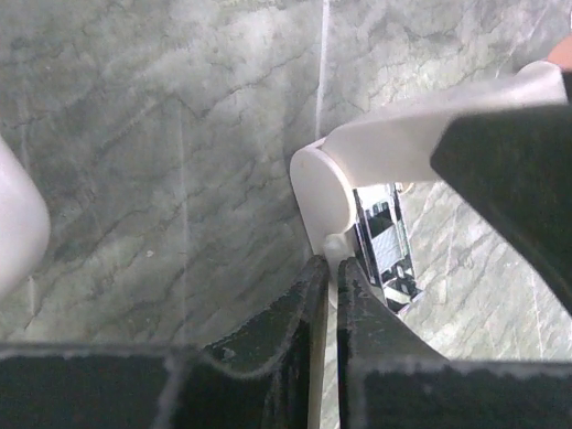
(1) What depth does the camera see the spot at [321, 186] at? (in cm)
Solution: 13.2
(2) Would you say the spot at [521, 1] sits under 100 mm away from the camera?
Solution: No
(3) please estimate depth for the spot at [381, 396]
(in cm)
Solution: 3.1
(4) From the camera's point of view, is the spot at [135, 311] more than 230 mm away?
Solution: No
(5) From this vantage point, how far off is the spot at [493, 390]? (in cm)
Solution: 3.1
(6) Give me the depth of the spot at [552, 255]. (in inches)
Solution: 2.9
